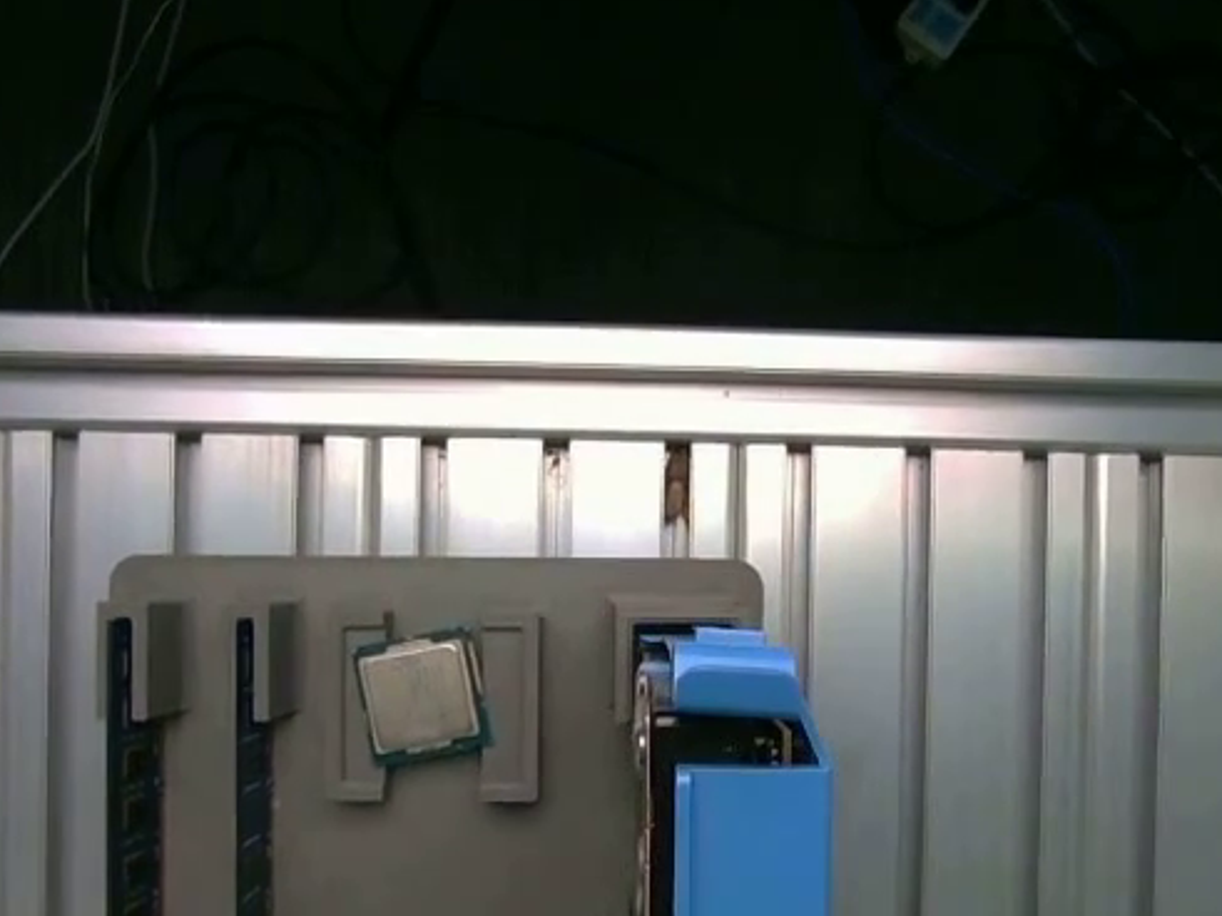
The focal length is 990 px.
(1) Where in the image do you see a processor chip, and how far from the camera (in centimeters)?
Solution: <416, 698>, 30.1 cm
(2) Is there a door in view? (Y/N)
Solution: N.
